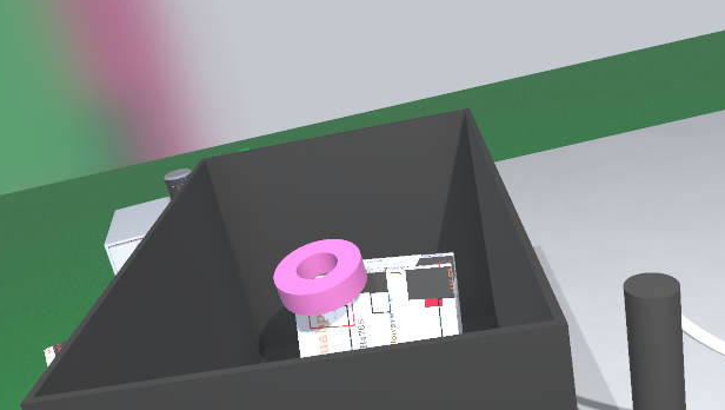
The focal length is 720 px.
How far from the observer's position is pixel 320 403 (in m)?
0.337

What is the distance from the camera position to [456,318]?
0.542 meters

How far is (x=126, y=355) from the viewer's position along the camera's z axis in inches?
17.86

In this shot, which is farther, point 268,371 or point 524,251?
point 524,251

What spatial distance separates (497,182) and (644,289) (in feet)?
0.415

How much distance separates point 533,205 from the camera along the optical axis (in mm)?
981

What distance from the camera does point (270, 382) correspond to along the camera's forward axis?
13.14 inches

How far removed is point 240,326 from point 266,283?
2.11 inches

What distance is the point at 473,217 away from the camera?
706 millimetres

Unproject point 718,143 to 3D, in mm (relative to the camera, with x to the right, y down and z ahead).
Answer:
(511, -89, 1056)

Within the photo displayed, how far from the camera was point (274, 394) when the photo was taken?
1.102 feet

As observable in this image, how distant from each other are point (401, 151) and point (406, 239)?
9.2cm

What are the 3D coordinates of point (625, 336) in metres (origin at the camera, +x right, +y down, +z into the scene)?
(0.241, 0.120, 0.672)

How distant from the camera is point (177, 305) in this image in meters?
0.554
